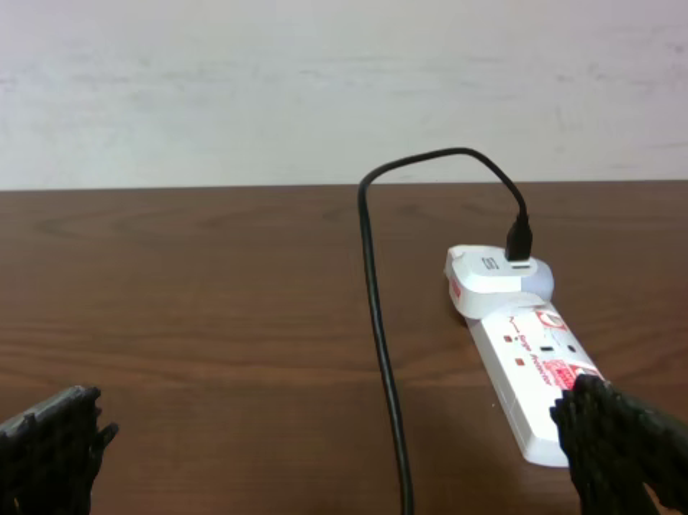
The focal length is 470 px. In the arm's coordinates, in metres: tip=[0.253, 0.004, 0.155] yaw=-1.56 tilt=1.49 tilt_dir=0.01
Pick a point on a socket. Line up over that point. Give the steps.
Socket: pixel (531, 366)
Spot straight below the gripper: below the image
Offset right in the image ≈ 0.131 m
Offset up in the image ≈ 0.160 m
Image right, in the arm's axes = (cos(yaw), sin(yaw)) = (cos(-1.56), sin(-1.56)) = (0.011, -1.000)
Image up, in the arm's axes = (-sin(yaw), cos(yaw)) = (1.000, 0.011)
Move = offset right × image right + offset up × image up = 0.131 × (0.011, -1.000) + 0.160 × (1.000, 0.011) = (0.161, -0.129) m
New position = tip + move = (0.253, 0.004) + (0.161, -0.129) = (0.414, -0.125) m
Distance to move = √(0.161² + (-0.129)²) = 0.206 m
Lined up before moving (within 0.02 m)? 0.206 ≥ 0.02, so no
